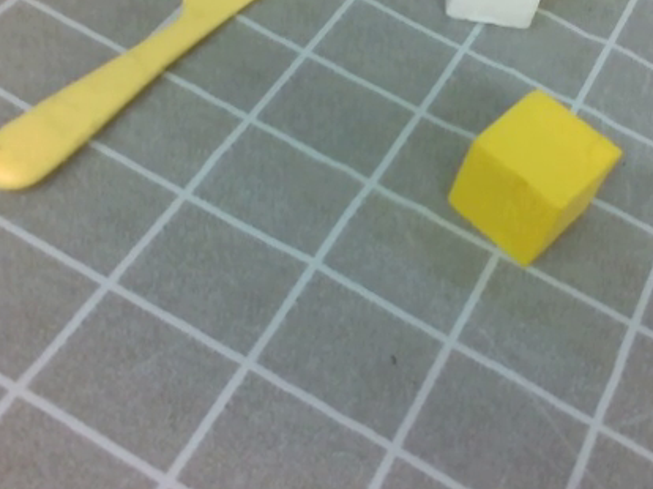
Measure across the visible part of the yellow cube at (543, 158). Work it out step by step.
Physical size: about 4.8 cm
Edges: (481, 231), (577, 119)
Apparent size = sqrt((577 - 481)^2 + (231 - 119)^2) = 148 px
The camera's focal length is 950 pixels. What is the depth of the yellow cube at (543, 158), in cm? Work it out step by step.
Distance from the camera = focal length * physical size / apparent size = 950 * 4.8 / 148 = 30.8 cm
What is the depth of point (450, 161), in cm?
33.7
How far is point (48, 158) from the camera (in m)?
0.299
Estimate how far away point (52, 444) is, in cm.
25.6
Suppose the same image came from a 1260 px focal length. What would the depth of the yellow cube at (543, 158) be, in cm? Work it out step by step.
Distance from the camera = focal length * physical size / apparent size = 1260 * 4.8 / 148 = 40.9 cm
